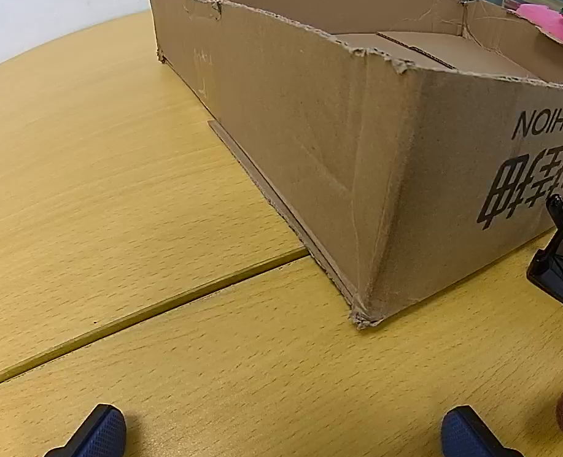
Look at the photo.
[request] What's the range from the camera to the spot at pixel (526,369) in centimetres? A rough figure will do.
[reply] approx. 11cm
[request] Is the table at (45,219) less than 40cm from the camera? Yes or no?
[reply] yes
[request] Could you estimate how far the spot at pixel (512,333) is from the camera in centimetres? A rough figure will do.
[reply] approx. 12cm
